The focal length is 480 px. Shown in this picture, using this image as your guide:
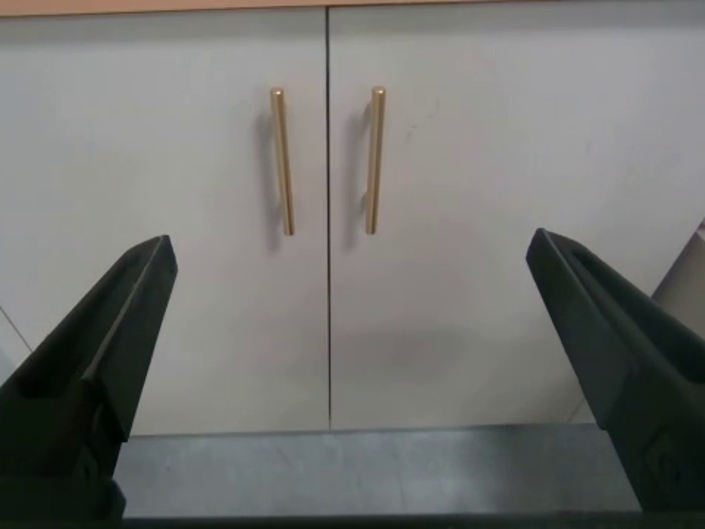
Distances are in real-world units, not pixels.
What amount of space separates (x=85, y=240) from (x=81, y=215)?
30 millimetres

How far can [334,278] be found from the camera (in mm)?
484

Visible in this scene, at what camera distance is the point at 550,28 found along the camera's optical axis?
333 millimetres

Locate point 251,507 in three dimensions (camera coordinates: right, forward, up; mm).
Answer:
(-157, 733, -378)

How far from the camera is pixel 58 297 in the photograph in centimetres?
48.6

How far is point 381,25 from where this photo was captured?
323 millimetres

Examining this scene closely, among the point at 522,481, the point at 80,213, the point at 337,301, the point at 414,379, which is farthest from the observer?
the point at 522,481

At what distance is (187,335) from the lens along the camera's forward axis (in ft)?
1.759

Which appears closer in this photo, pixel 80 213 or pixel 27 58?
pixel 27 58

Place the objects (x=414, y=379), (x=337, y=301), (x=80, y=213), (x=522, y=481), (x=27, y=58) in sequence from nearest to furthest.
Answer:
(x=27, y=58) < (x=80, y=213) < (x=337, y=301) < (x=414, y=379) < (x=522, y=481)

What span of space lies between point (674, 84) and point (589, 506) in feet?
2.172

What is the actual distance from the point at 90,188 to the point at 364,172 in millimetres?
234

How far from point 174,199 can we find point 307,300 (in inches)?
6.78

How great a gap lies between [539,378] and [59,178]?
592 mm

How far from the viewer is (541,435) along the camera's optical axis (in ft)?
2.738

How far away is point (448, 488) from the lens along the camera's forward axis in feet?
2.514

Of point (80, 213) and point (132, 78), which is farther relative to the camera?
point (80, 213)

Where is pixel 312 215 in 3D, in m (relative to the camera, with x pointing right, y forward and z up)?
(-0.037, 0.428, 0.044)

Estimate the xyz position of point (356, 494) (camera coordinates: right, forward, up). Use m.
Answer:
(0.005, 0.751, -0.360)

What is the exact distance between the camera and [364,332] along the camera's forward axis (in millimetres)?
548

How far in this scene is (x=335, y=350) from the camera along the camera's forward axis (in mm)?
567

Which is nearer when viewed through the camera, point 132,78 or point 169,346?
point 132,78

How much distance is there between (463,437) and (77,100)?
74.3cm
